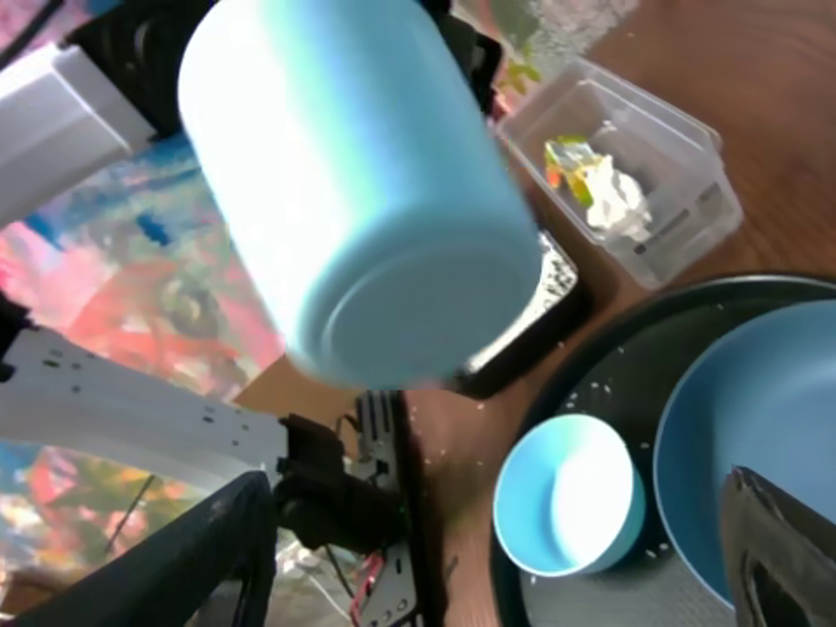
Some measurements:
Q1. What advance is still needed to bring the fingertips level with the cup at pixel (361, 192)?
A1. 38 millimeters.

Q2. Camera view: the cup at pixel (361, 192) left or right of the gripper?
A2. Left.

Q3. quick one: wrist camera frame, up or down for the fingers to point at the cup at pixel (361, 192)
A3. Up.

